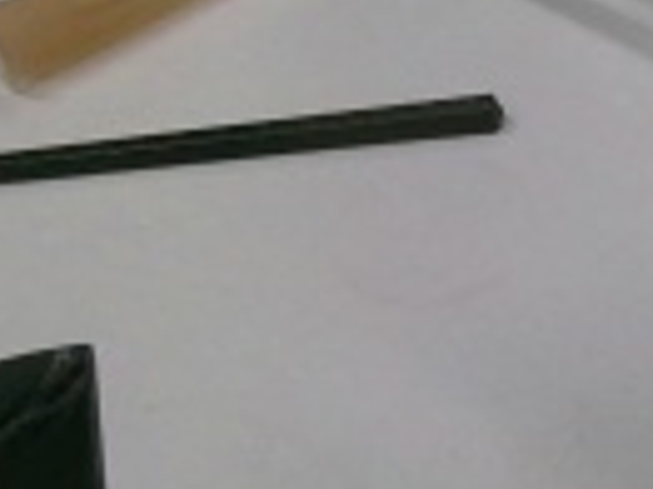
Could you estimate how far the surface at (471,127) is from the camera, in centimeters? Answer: 22.6
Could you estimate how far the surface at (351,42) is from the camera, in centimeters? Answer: 25.9
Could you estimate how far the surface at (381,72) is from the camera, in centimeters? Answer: 24.8
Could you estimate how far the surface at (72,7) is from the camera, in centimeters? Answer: 27.2
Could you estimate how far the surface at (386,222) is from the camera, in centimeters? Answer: 21.2
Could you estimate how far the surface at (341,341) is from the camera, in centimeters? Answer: 19.2
